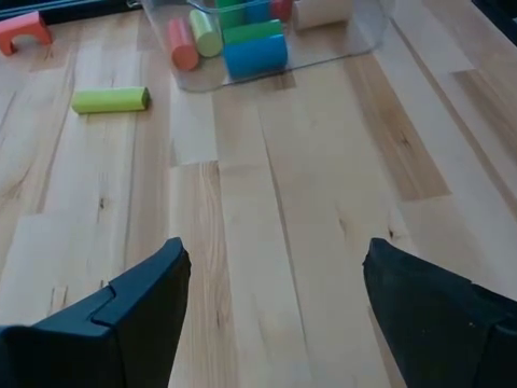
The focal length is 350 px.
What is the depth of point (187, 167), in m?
0.311
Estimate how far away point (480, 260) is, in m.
0.236
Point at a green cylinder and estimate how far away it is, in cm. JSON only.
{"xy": [241, 33], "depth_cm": 36.4}
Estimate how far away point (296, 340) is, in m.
0.221
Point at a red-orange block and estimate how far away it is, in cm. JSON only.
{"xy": [26, 25], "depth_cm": 43.4}
